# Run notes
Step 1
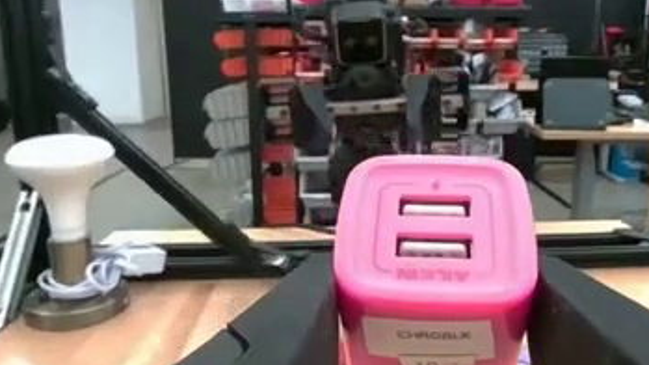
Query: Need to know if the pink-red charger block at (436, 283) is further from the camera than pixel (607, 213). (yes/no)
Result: No.
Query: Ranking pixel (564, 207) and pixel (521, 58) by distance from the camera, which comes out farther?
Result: Pixel (564, 207).
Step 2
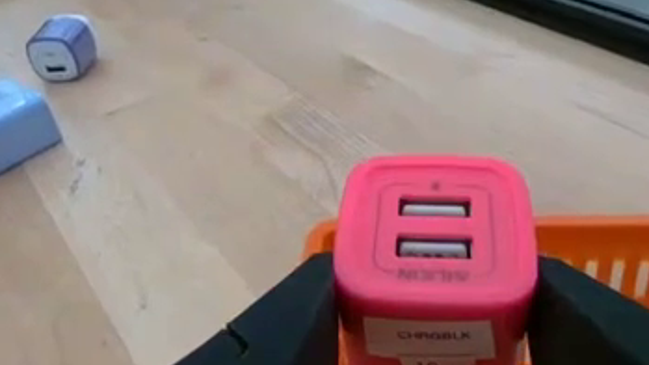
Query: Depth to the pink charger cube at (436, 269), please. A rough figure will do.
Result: 0.1 m.
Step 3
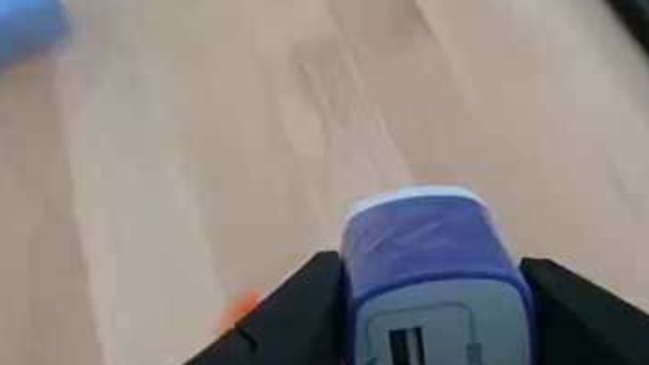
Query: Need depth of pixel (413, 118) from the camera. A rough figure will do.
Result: 0.3 m.
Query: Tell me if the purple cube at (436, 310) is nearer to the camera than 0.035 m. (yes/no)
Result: No.
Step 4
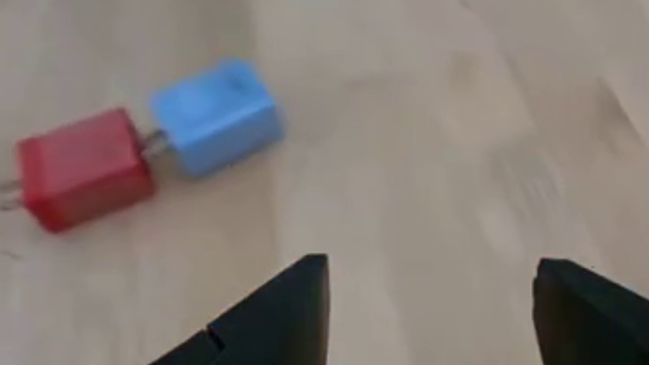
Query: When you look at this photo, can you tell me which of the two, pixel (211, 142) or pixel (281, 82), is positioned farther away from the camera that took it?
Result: Pixel (281, 82).
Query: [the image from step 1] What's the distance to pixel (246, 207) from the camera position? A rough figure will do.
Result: 2.8 m.
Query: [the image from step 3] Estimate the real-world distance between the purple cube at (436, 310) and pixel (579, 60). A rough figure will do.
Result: 0.3 m.
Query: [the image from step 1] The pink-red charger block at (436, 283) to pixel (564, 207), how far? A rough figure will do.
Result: 3.8 m.
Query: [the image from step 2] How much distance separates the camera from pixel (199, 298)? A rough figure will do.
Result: 0.2 m.
